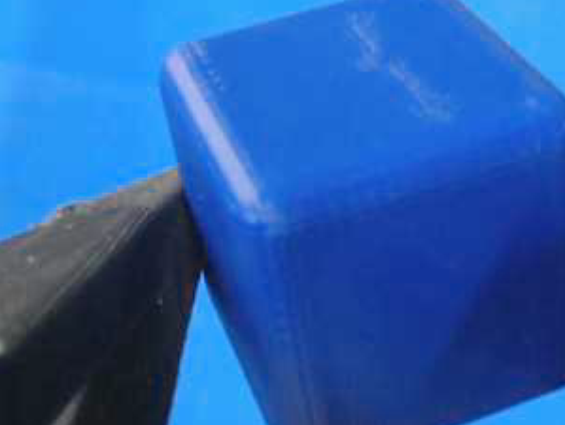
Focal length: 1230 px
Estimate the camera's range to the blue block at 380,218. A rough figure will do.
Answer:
around 12cm
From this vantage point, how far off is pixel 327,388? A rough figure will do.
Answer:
around 13cm
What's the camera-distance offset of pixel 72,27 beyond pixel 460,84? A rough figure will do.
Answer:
around 45cm
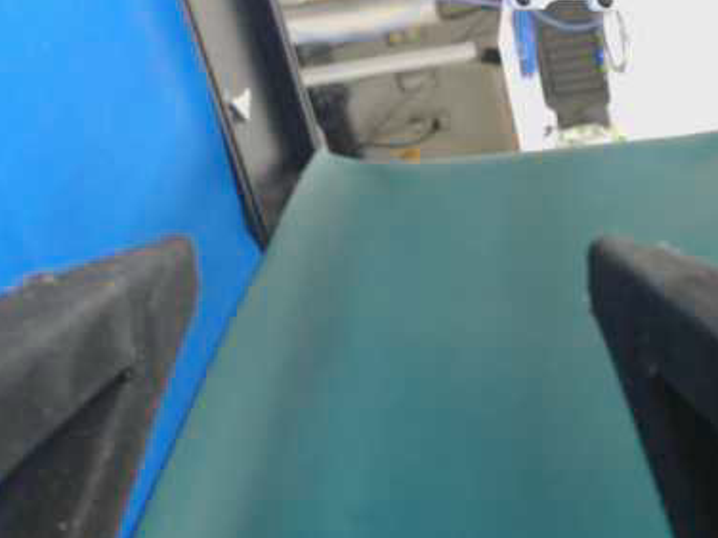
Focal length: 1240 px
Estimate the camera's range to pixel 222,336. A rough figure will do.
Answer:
around 81cm
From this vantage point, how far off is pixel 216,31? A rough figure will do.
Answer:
around 86cm
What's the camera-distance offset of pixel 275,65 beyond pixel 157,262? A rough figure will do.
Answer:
around 83cm
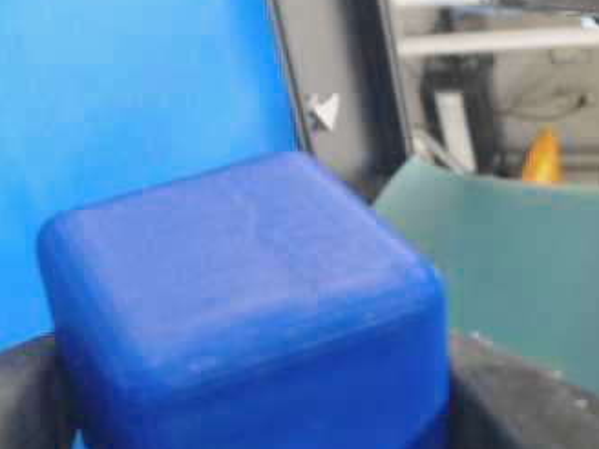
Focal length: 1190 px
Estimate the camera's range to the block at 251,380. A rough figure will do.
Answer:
around 12cm
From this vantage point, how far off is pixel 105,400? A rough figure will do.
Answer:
around 12cm
